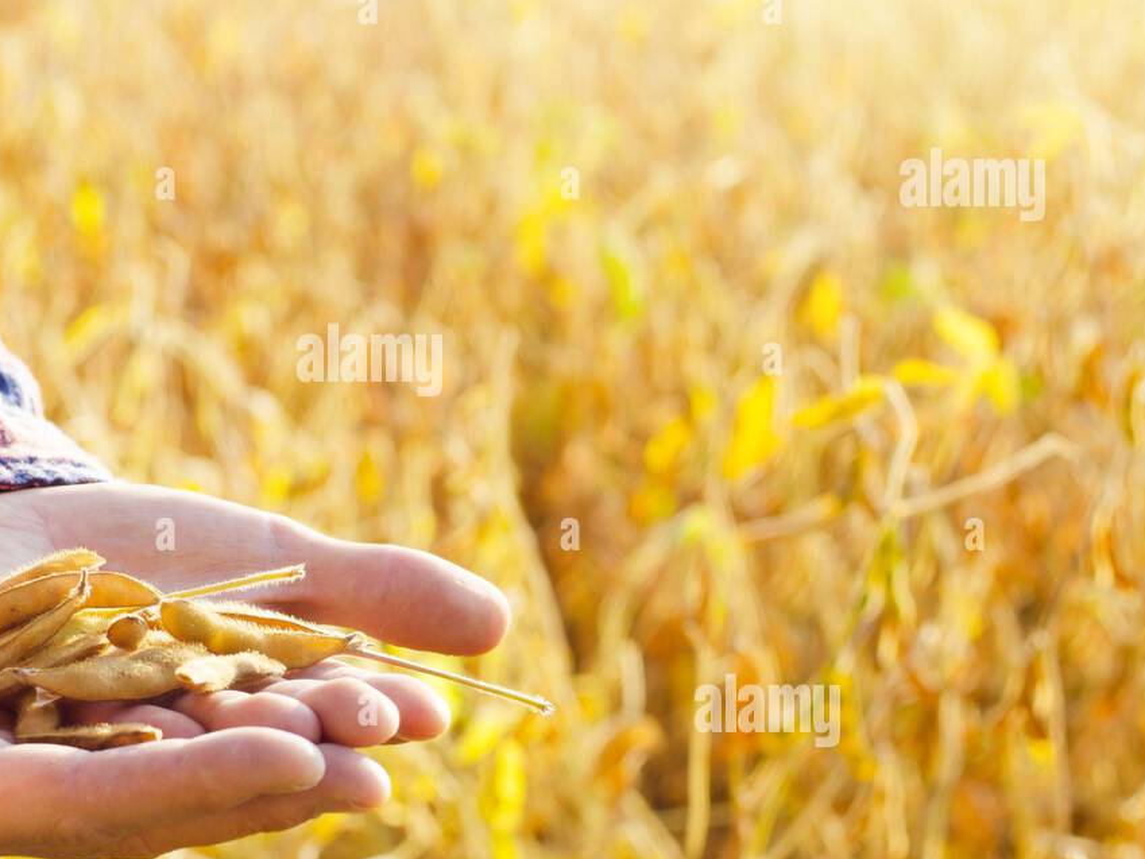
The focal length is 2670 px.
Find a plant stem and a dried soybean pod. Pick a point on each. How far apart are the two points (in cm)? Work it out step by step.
Plant stem: at (452, 677), depth ~ 55.9 cm
Dried soybean pod: at (252, 633), depth ~ 60.8 cm
Gap across the image ~ 4.4 cm
Depth gap = 60.8 - 55.9 = 4.9 cm
Distance = sqrt(gap across the image**2 + depth gap**2) = sqrt(4.4**2 + 4.9**2) = 6.6 cm
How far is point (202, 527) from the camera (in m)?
0.643
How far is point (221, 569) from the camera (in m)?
0.648
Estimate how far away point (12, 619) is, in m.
0.580
